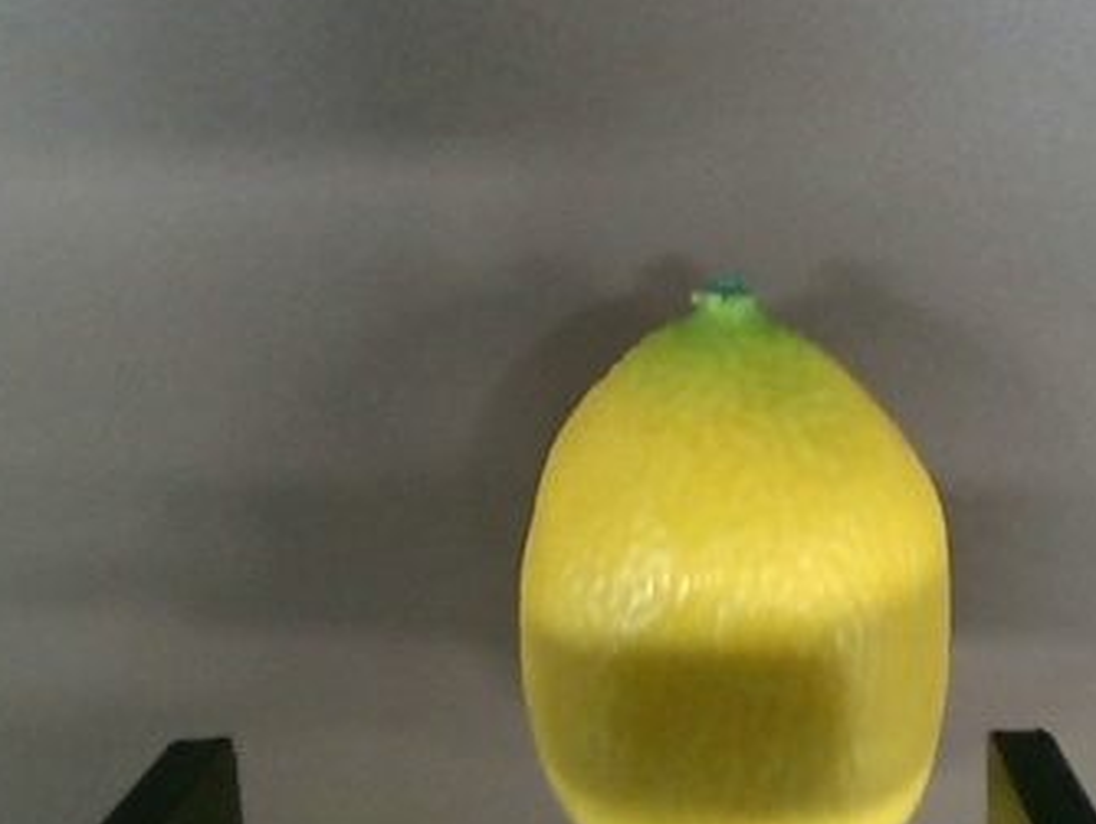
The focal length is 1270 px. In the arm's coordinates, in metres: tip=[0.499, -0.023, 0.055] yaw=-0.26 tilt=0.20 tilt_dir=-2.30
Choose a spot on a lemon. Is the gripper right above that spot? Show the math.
Lemon: at (733, 595)
Going straight down, the gripper lands at: (618, 740)
Offset right in the picture ~ 0.015 m
Offset up in the picture ~ 0.022 m
Picture right, in the arm's axes = (cos(yaw), sin(yaw)) = (cos(-0.26), sin(-0.26)) = (0.966, -0.257)
Picture up, in the arm's axes = (-sin(yaw), cos(yaw)) = (0.257, 0.966)
Move = offset right * picture right + offset up * picture up = 0.015 * (0.966, -0.257) + 0.022 * (0.257, 0.966) = (0.020, 0.017) m
Goal = tip + move = (0.499, -0.023) + (0.020, 0.017) = (0.519, -0.006) m
Length of the move = sqrt(0.020**2 + 0.017**2) = 0.026 m
Lined up (within 0.02 m)? 0.026 >= 0.02, so no
